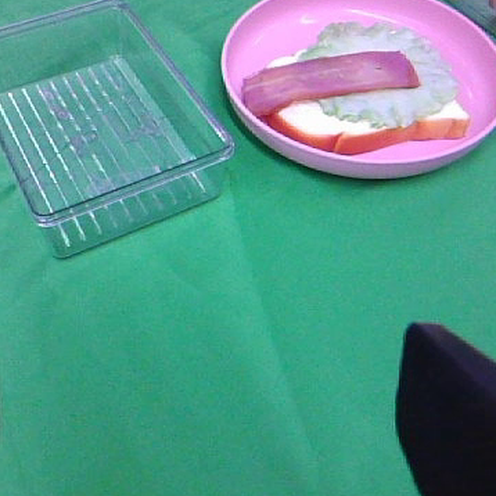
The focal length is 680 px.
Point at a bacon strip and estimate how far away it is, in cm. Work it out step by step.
Pixel: (272, 87)
Endpoints: (242, 96), (411, 63)
Apparent size = sqrt((411 - 242)^2 + (96 - 63)^2) = 172 px
True size ≈ 12.7 cm
Distance = focal length * true size / apparent size = 680 * 12.7 / 172 = 50.2 cm
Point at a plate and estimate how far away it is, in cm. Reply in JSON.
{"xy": [284, 24], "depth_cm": 57.2}
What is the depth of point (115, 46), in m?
0.563
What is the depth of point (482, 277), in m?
0.425
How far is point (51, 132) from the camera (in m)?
0.510
